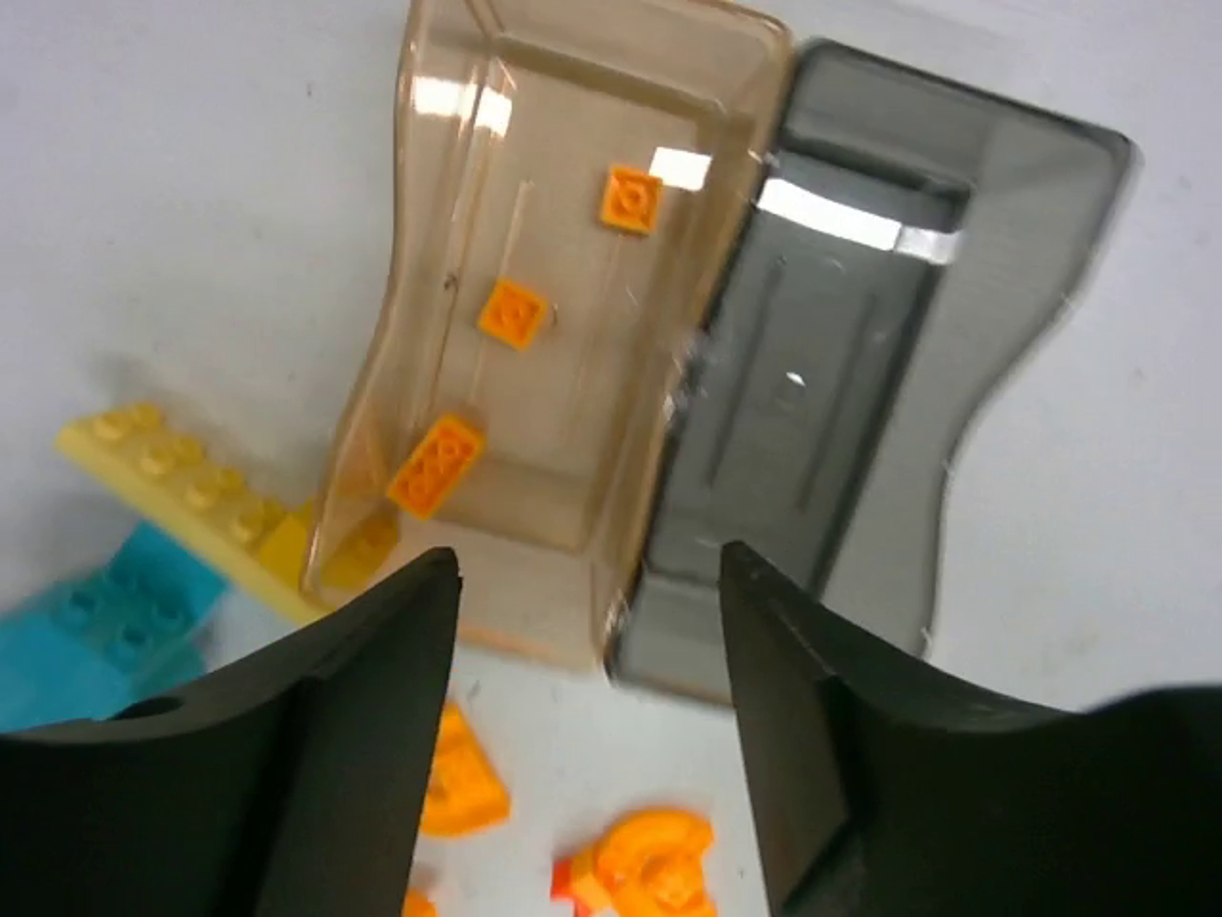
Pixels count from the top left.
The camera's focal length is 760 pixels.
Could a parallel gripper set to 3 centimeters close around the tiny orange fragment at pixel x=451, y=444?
yes
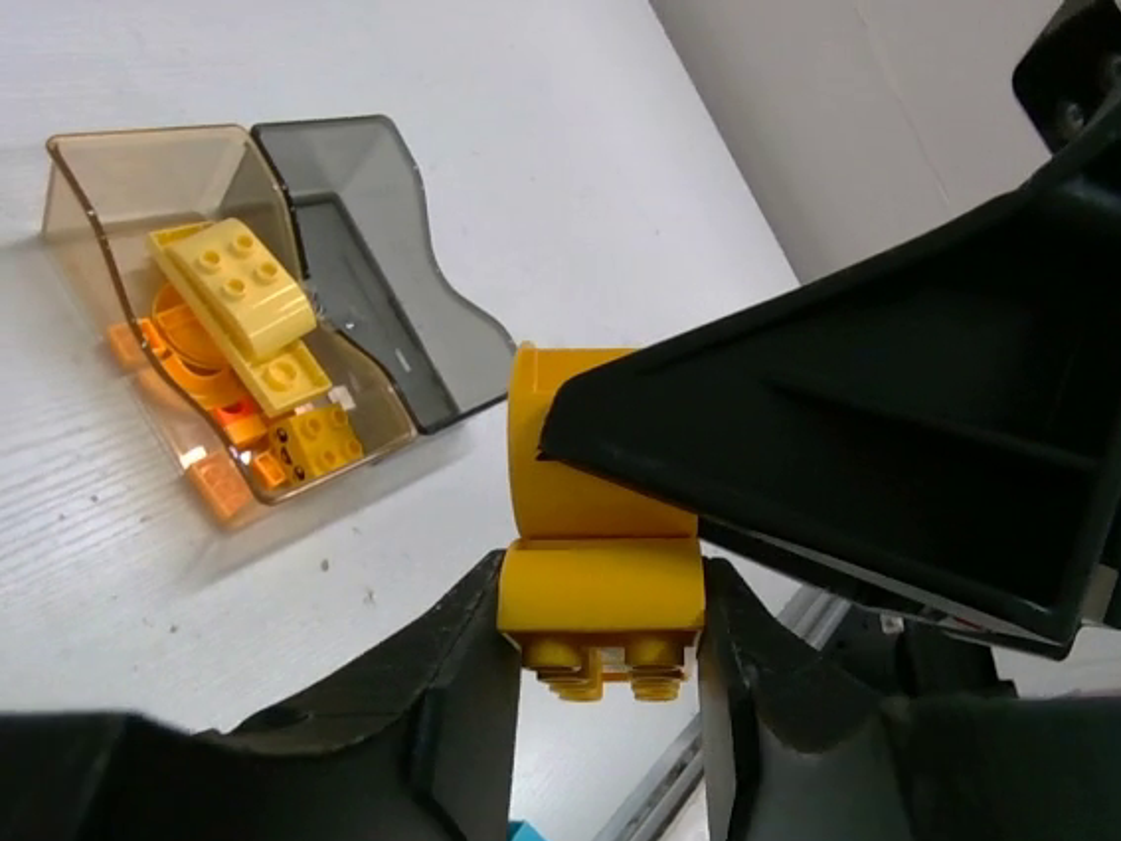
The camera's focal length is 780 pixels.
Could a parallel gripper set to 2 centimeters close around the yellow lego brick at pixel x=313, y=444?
no
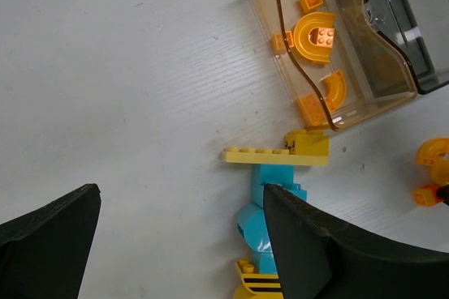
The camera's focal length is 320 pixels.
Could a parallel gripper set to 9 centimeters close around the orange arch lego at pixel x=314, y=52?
yes
